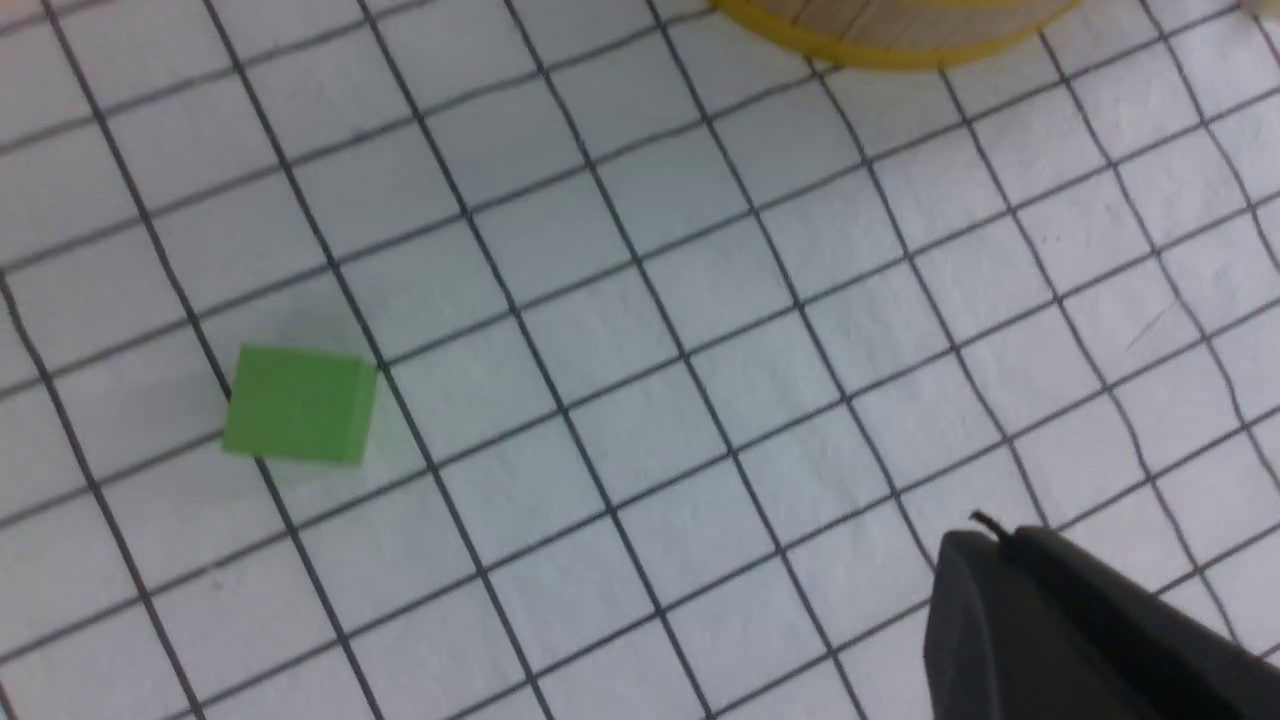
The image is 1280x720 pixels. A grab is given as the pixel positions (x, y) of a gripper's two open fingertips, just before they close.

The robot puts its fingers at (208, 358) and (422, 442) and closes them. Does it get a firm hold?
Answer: Yes

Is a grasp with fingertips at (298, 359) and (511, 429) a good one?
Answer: No

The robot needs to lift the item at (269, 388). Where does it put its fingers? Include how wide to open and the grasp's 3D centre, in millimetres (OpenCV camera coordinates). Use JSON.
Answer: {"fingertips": [[216, 403], [403, 421]], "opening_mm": 58, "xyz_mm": [-108, 13, 292]}

